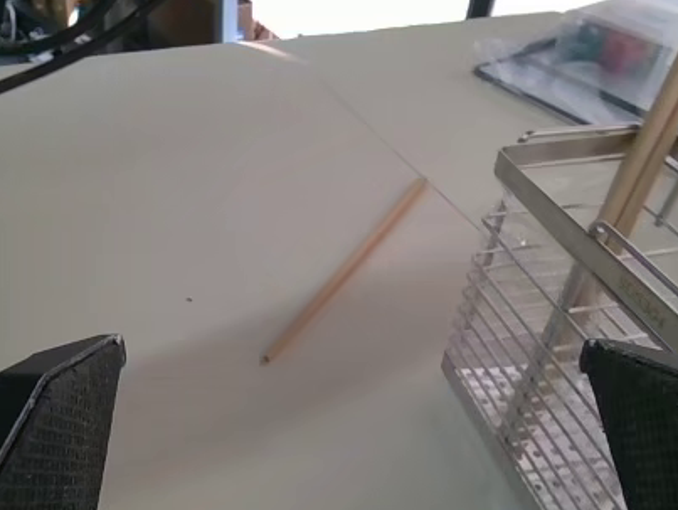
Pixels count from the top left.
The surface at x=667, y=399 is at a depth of 9 centimetres.
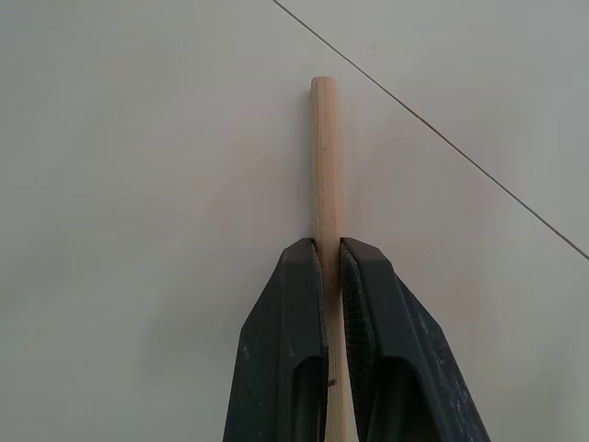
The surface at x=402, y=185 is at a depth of 11 centimetres.
